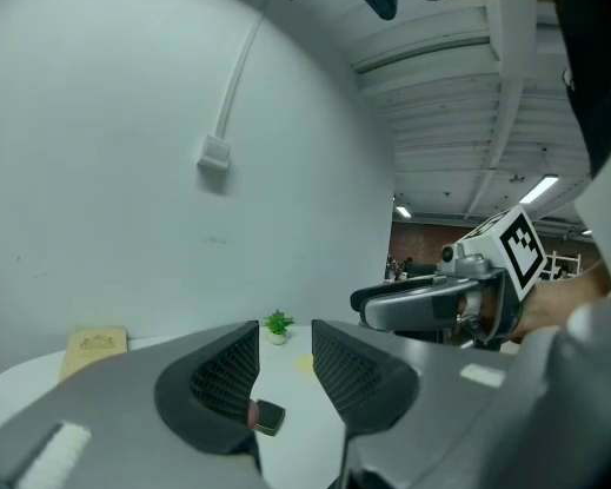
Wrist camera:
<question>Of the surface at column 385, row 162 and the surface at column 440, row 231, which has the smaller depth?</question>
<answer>surface at column 385, row 162</answer>
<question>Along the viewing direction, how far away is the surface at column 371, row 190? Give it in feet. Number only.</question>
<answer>4.5</answer>
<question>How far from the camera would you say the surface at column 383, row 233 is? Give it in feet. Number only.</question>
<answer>5.6</answer>
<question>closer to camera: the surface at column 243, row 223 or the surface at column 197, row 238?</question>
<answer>surface at column 197, row 238</answer>
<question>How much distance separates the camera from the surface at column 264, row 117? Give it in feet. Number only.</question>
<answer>1.9</answer>
